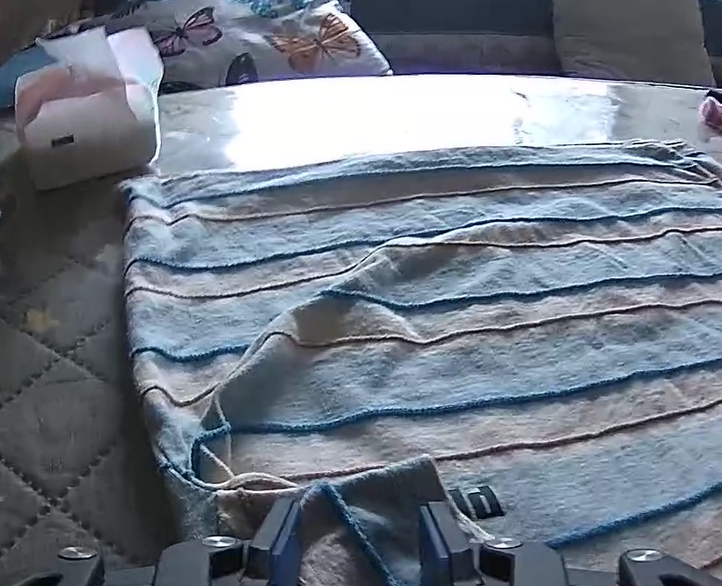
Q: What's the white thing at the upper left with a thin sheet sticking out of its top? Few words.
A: a tissue pack
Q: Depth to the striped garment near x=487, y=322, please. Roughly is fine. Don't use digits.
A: twenty-seven centimetres
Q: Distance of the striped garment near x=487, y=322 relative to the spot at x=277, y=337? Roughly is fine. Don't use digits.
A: nine centimetres
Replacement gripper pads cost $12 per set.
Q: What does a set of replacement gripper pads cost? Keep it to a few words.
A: $12 per set
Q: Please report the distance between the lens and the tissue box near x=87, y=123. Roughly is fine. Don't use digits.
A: thirty-seven centimetres
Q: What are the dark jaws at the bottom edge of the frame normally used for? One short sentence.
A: They're used to grip and pick up objects.
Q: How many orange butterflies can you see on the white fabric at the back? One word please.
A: One
